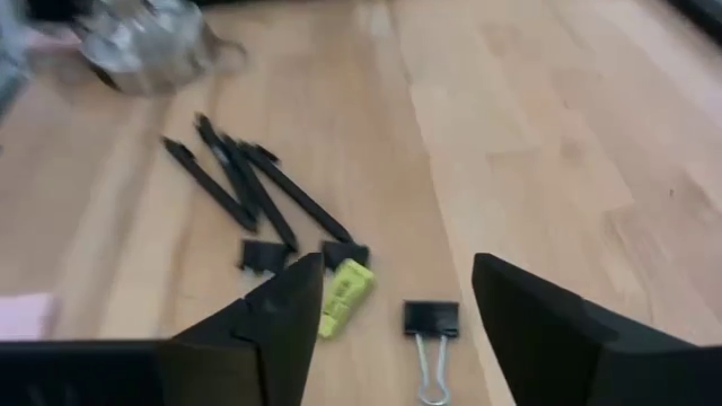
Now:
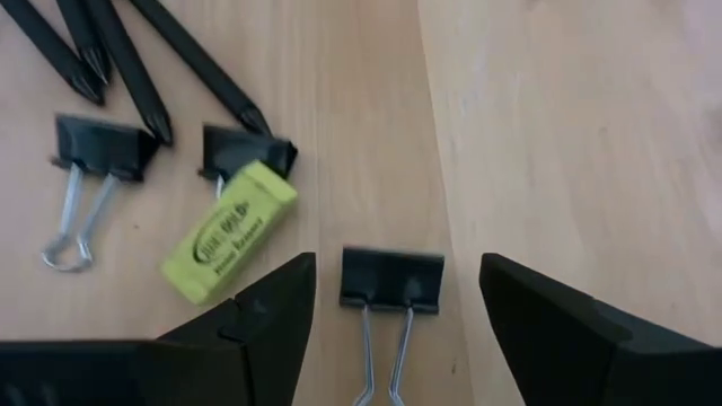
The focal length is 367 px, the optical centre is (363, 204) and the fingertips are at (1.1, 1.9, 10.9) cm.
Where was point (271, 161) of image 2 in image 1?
[357, 258]
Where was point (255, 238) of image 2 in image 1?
[354, 298]
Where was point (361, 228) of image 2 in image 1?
[410, 291]
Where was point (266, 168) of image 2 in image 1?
[355, 262]
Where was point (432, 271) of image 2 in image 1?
[452, 310]
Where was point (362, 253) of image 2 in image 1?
[412, 302]
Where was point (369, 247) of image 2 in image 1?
[416, 300]
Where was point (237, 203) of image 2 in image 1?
[343, 281]
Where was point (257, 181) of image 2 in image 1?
[353, 268]
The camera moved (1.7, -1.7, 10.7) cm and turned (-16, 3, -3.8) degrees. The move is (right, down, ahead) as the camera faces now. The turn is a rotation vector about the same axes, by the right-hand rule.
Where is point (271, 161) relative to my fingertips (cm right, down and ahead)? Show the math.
Same point in image 1: (357, 258)
Lens distortion: small
With the camera's turn undone = (357, 258) rotated by (16, -3, 3.8) degrees = (338, 154)
Parallax in x = 338 − 271 = 67 px
Pixels from centre = 338 − 363 = -25 px
Depth = (focal length × move right − pixels from centre × move ahead) / parallax = (367 × 1.7 − (-25) × 10.7) / 67 = (623.9 − (-267.5)) / 67 = 891.4 / 67 = 13.3 cm
Right of the camera = (x − centre x) × depth / focal length = (271 − 363) × 13.3 / 367 = -3.3 cm
Down from the camera = (y − centre y) × depth / focal length = (161 − 204) × 13.3 / 367 = -1.6 cm
Offset = (right, down, depth) − fingertips = (-3.3, -1.6, 13.3) − (1.1, 1.9, 10.9) = (-4.4, -3.5, 2.4) cm
Would closing now pinch that exact spot? no
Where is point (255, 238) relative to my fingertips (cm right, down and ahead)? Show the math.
Same point in image 1: (354, 298)
Lens distortion: small
With the camera's turn undone = (354, 298) rotated by (16, -3, 3.8) degrees = (333, 192)
Parallax in x = 333 − 255 = 78 px
Pixels from centre = 333 − 363 = -30 px
Depth = (focal length × move right − pixels from centre × move ahead) / parallax = (367 × 1.7 − (-30) × 10.7) / 78 = (623.9 − (-321)) / 78 = 944.9 / 78 = 12.1 cm
Right of the camera = (x − centre x) × depth / focal length = (255 − 363) × 12.1 / 367 = -3.6 cm
Down from the camera = (y − centre y) × depth / focal length = (238 − 204) × 12.1 / 367 = 1.1 cm
Offset = (right, down, depth) − fingertips = (-3.6, 1.1, 12.1) − (1.1, 1.9, 10.9) = (-4.7, -0.8, 1.2) cm
Would closing now pinch that exact spot? maybe
